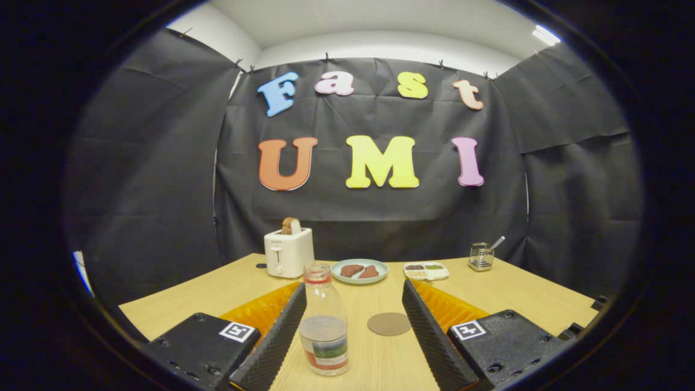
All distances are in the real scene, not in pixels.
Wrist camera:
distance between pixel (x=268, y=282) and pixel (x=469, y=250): 0.901 m
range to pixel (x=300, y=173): 0.914 m
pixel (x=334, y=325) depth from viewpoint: 0.157 m
